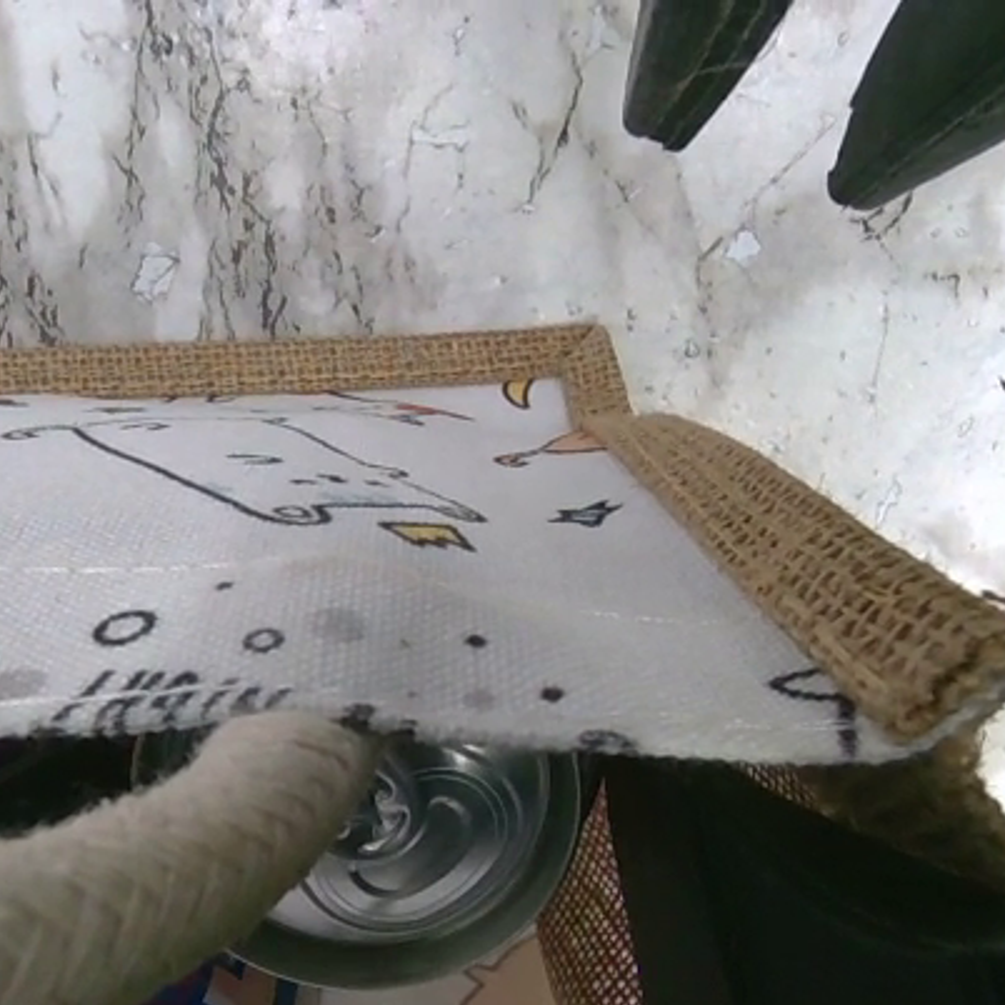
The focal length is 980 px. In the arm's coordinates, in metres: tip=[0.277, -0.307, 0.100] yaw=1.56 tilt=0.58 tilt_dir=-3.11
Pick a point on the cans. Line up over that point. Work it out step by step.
Cans: pixel (436, 838)
Spot straight below the gripper: (359, 734)
Gap right in the image: about 0.012 m
Gap up in the image: about 0.000 m
Image right, in the arm's axes = (cos(yaw), sin(yaw)) = (cos(1.56), sin(1.56)) = (0.011, 1.000)
Image up, in the arm's axes = (-sin(yaw), cos(yaw)) = (-1.000, 0.011)
Move = gap right * image right + gap up * image up = 0.012 * (0.011, 1.000) + 0.000 * (-1.000, 0.011) = (0.000, 0.012) m
New position = tip + move = (0.277, -0.307) + (0.000, 0.012) = (0.277, -0.295) m
Length of the move = sqrt(0.000^2 + 0.012^2) = 0.012 m
Lined up before moving (within 0.02 m)? 0.012 < 0.02, so yes
